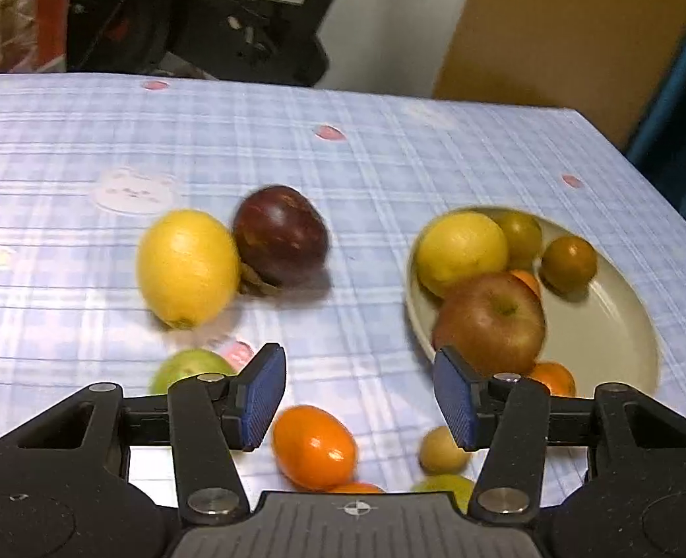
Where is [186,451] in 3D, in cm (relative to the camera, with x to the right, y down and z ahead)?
(-2.5, 2.8, 7.4)

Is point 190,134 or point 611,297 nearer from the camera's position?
point 611,297

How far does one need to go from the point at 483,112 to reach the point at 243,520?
563mm

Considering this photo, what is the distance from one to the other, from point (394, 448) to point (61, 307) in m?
0.195

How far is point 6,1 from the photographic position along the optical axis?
0.674m

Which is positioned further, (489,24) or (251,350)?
(489,24)

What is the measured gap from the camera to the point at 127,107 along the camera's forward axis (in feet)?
1.256

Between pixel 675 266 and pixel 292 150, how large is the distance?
0.389 m

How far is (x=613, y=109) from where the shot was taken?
0.611 metres

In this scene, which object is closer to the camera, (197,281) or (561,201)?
(197,281)

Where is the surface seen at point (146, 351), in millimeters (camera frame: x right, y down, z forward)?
(-103, 40, 242)

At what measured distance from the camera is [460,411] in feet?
0.357

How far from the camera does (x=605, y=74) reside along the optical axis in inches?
22.78

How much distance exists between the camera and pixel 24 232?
267mm

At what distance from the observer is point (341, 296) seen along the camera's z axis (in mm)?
302

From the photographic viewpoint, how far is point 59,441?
7.6cm

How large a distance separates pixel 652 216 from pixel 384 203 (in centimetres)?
32.9
